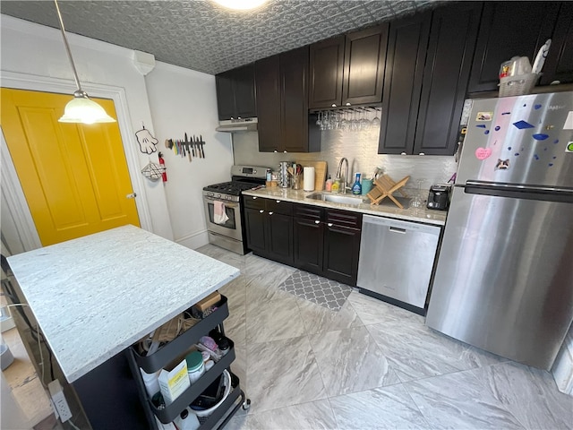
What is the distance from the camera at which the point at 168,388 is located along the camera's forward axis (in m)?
0.95

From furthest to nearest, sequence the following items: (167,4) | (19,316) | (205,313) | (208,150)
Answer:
(208,150) → (167,4) → (19,316) → (205,313)

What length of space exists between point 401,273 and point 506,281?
71 cm

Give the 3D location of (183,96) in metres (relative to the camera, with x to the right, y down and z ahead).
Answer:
(-1.37, -1.58, 3.03)

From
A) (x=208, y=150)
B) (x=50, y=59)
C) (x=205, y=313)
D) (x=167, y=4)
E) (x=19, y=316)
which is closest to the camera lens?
(x=205, y=313)

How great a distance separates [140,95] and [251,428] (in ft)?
10.5

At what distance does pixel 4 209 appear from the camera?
1866 millimetres

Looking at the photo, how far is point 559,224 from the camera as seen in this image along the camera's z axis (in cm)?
135

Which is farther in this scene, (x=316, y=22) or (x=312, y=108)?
(x=312, y=108)

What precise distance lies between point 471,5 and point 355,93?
36.5 inches

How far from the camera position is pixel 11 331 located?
4.93ft

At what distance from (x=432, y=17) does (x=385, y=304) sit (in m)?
2.50

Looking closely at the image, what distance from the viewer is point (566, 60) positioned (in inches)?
56.5

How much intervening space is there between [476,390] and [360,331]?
2.60 feet

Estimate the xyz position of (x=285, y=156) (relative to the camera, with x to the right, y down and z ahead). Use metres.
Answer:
(-0.02, -0.85, 3.28)

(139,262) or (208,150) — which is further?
(208,150)

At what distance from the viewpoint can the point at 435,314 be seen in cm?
189

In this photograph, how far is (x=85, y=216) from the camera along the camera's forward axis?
2.32 meters

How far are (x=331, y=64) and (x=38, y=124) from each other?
8.93ft

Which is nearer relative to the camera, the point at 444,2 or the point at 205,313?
the point at 205,313

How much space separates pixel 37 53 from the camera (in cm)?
188

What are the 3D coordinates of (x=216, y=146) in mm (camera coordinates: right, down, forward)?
(-1093, -1065, 3525)

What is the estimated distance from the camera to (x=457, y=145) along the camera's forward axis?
190 cm
